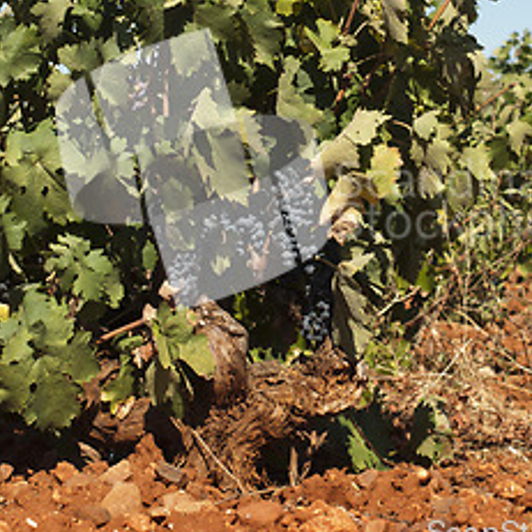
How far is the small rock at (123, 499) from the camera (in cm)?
325.8
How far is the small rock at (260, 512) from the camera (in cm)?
319.3
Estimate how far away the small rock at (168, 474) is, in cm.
347.0
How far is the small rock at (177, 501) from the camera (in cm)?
326.4
